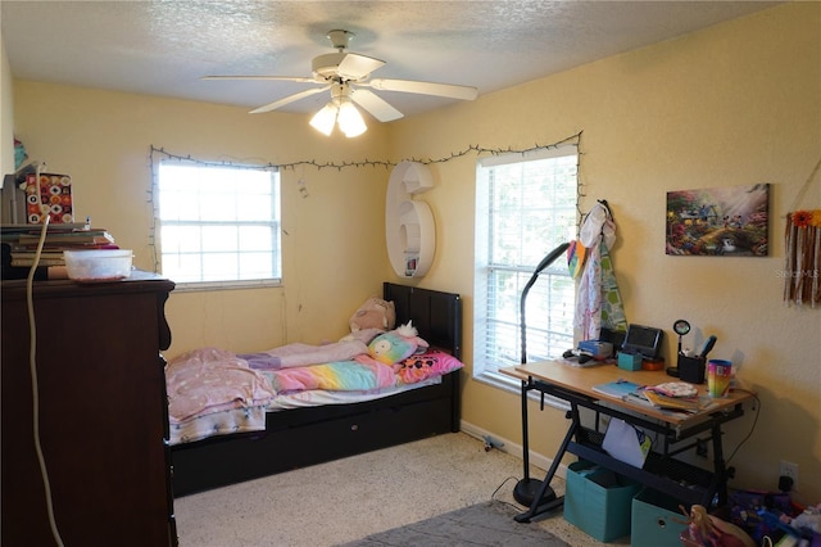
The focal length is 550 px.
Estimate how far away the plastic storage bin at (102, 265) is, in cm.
132.4
